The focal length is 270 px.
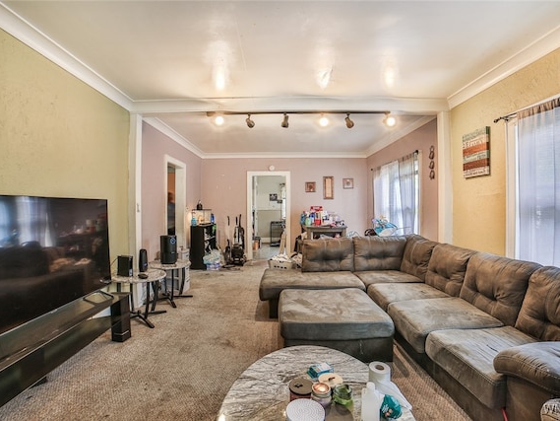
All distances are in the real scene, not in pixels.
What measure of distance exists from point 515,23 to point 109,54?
3.13m

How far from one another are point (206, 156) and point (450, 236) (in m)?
5.17

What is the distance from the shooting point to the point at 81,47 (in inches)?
86.8

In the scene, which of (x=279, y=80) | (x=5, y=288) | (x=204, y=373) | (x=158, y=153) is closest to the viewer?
(x=5, y=288)

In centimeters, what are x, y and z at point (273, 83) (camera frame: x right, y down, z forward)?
(-7, -131, 276)

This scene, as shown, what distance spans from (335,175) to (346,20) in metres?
4.67

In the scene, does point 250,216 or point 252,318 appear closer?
point 252,318

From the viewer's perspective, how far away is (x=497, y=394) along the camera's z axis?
51.7 inches

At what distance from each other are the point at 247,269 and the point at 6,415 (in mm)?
3878

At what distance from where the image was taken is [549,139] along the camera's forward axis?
6.60 feet

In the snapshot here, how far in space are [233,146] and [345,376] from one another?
497 centimetres

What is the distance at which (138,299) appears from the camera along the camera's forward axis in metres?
3.39

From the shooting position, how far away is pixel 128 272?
2846 millimetres

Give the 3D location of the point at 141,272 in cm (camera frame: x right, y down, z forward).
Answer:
(-155, 69, 303)

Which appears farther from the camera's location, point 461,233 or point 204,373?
point 461,233

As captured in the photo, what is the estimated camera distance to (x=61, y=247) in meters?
2.07

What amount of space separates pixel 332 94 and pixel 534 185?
2.08 meters

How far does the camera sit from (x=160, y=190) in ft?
13.8

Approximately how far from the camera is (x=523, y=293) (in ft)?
6.11

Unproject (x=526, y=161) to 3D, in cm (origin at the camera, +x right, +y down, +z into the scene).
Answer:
(210, -42, 221)

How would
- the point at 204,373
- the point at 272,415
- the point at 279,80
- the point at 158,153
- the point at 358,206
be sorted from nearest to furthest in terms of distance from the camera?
the point at 272,415 → the point at 204,373 → the point at 279,80 → the point at 158,153 → the point at 358,206

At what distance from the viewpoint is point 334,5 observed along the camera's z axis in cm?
167

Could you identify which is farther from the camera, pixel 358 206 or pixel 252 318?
pixel 358 206
